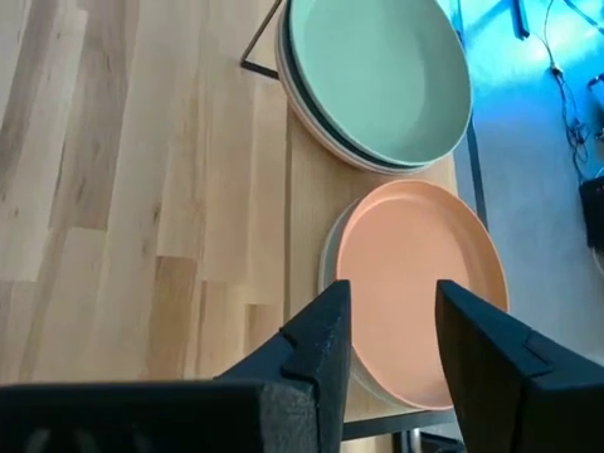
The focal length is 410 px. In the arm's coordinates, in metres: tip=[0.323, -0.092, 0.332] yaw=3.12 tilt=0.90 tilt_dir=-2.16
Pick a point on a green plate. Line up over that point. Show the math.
Green plate: pixel (380, 57)
Spot straight below the gripper: (162, 356)
Offset right in the image ≈ 0.115 m
Offset up in the image ≈ 0.265 m
Image right, in the arm's axes = (cos(yaw), sin(yaw)) = (cos(3.12), sin(3.12)) = (-1.000, 0.022)
Image up, in the arm's axes = (-sin(yaw), cos(yaw)) = (-0.022, -1.000)
Move = offset right × image right + offset up × image up = 0.115 × (-1.000, 0.022) + 0.265 × (-0.022, -1.000) = (-0.121, -0.262) m
New position = tip + move = (0.323, -0.092) + (-0.121, -0.262) = (0.202, -0.354) m
Distance to move = √((-0.121)² + (-0.262)²) = 0.289 m
Lined up to begin with (within 0.02 m)? 0.289 ≥ 0.02, so no
